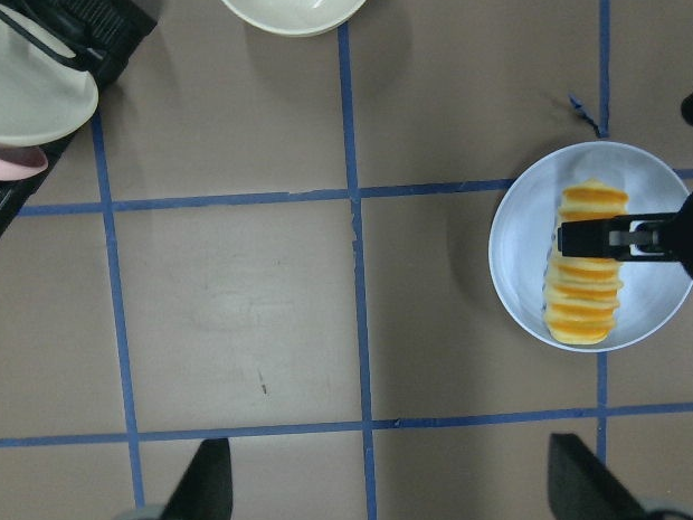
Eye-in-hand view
**Question:** The spot at <347, 346>: how much farther than the spot at <189, 489>? Answer in cm. Use a full sentence.
**Answer:** The front-to-back separation from the spot at <189, 489> back to the spot at <347, 346> is 40.5 cm.

